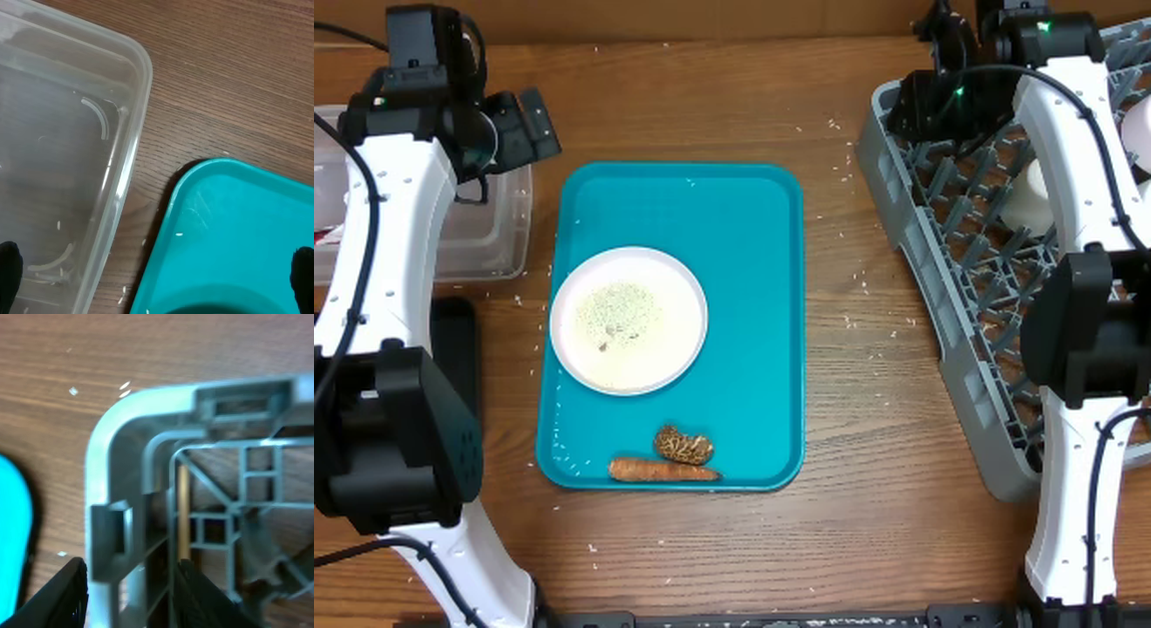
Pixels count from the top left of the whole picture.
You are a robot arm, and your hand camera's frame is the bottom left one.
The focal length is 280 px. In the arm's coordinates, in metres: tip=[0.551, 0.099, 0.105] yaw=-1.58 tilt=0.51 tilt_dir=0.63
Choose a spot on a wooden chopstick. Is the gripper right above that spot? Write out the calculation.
Wooden chopstick: at (182, 510)
Spot straight below the gripper: (177, 519)
Gap right in the picture: about 0.004 m
Gap up in the picture: about 0.006 m
Picture right, in the arm's axes = (cos(yaw), sin(yaw)) = (cos(-1.58), sin(-1.58)) = (-0.009, -1.000)
Picture up, in the arm's axes = (-sin(yaw), cos(yaw)) = (1.000, -0.009)
Move = gap right * picture right + gap up * picture up = 0.004 * (-0.009, -1.000) + 0.006 * (1.000, -0.009) = (0.006, -0.004) m
Goal = tip + move = (0.551, 0.099) + (0.006, -0.004) = (0.557, 0.095) m
Length of the move = sqrt(0.006^2 + (-0.004)^2) = 0.007 m
Lined up (within 0.02 m)? 0.007 < 0.02, so yes
